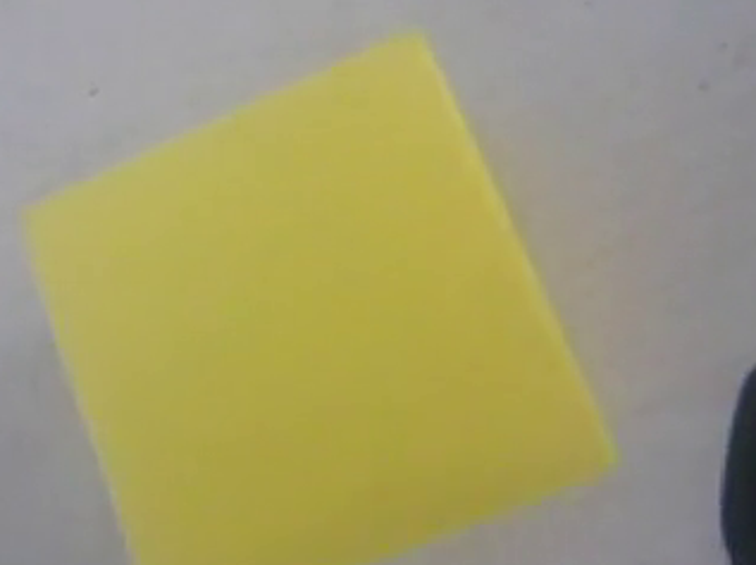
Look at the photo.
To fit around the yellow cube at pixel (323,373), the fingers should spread 5.8cm.
